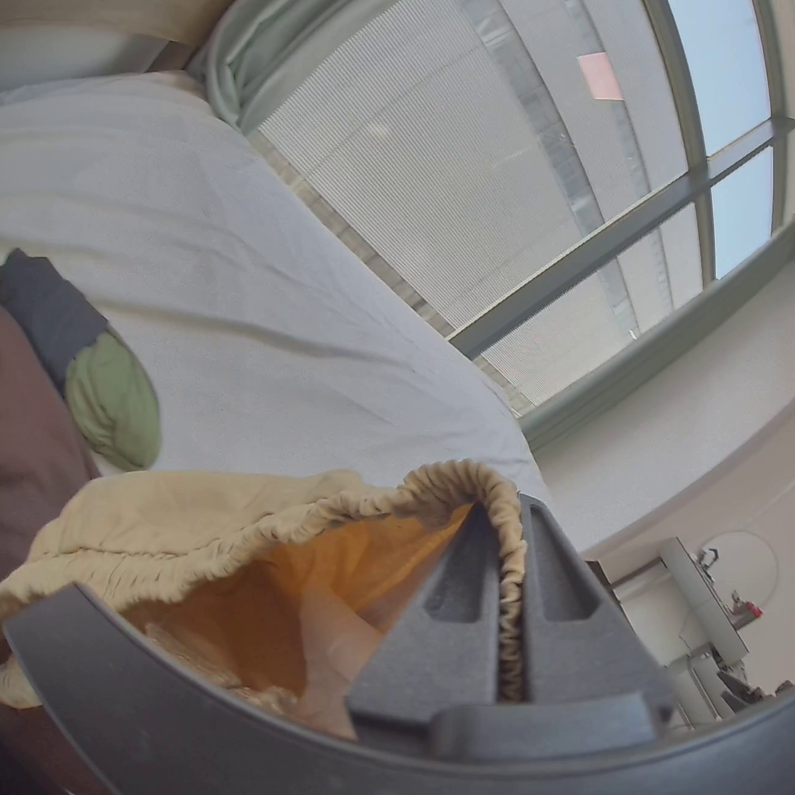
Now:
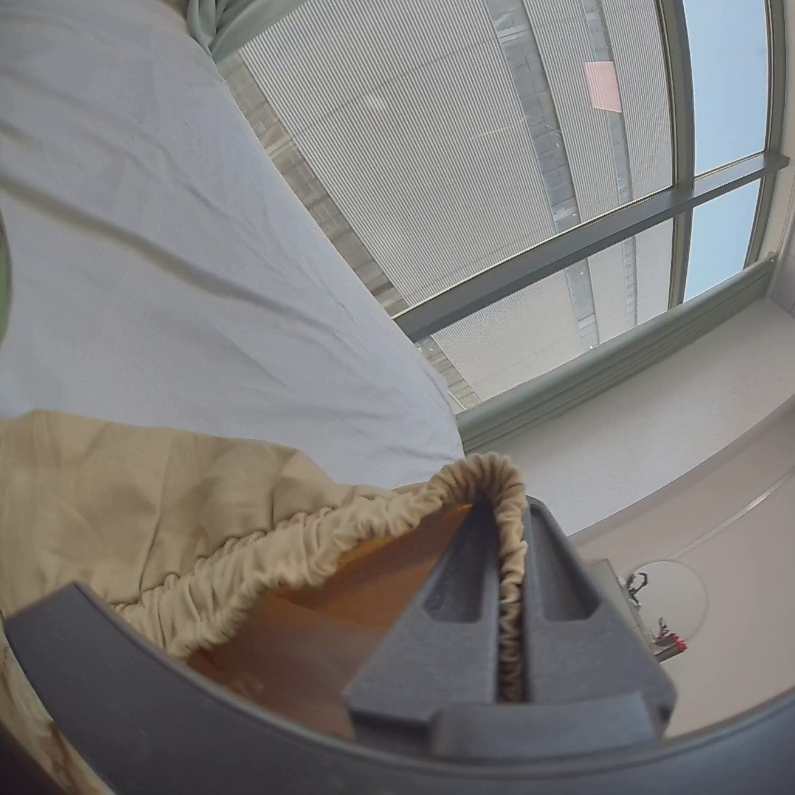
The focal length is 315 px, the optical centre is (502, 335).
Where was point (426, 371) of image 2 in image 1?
[488, 385]
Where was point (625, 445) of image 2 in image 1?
[680, 426]
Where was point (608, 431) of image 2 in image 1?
[662, 415]
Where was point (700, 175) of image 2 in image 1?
[713, 154]
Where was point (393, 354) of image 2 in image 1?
[460, 376]
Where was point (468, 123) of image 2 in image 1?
[489, 152]
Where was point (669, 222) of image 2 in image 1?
[691, 206]
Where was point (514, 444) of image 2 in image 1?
[573, 440]
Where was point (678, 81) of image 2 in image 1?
[675, 70]
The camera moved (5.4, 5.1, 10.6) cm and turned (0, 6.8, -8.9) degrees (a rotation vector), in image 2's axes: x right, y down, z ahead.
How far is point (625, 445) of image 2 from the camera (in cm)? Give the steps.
In image 1: (680, 426)
Lens distortion: too large to triangulate
Depth by eye ≈ 188.2 cm
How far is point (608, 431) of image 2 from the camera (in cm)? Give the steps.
In image 1: (662, 415)
Lens distortion: too large to triangulate
Depth by eye ≈ 196.0 cm
